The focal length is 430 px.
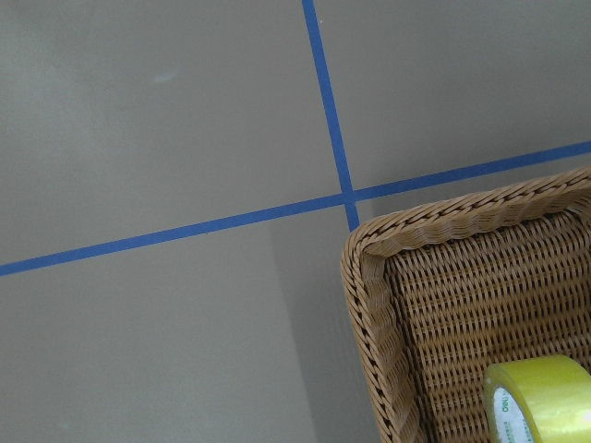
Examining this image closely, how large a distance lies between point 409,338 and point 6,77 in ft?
1.456

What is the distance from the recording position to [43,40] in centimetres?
40.4

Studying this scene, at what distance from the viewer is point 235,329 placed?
393mm

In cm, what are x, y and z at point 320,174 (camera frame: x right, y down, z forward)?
(2.3, -4.4, 38.7)

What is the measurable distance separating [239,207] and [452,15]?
0.833 ft

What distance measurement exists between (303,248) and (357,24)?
20.7 centimetres

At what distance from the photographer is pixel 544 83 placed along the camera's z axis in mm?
372

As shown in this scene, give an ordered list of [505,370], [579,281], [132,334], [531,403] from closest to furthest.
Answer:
[531,403] → [505,370] → [579,281] → [132,334]

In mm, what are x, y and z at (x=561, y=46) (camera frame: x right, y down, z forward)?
(232, -154, 371)

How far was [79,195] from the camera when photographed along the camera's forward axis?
1.321 ft

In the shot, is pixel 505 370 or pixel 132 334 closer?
pixel 505 370

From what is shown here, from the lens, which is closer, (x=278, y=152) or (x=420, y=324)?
(x=420, y=324)

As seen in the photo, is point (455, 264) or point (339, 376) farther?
point (339, 376)

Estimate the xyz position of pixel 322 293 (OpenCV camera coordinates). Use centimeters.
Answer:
(2.5, 6.3, 38.7)

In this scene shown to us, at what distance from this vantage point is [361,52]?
1.257 ft

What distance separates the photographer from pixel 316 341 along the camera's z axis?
388 millimetres

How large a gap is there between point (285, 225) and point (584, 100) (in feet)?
0.927

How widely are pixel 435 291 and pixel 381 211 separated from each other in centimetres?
8.2

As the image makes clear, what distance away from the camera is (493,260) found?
359 millimetres

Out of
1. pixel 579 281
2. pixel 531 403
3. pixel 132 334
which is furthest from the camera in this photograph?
pixel 132 334

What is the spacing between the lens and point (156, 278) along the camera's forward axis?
398mm

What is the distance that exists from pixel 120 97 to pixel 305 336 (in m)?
0.279

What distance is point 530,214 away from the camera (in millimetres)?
341
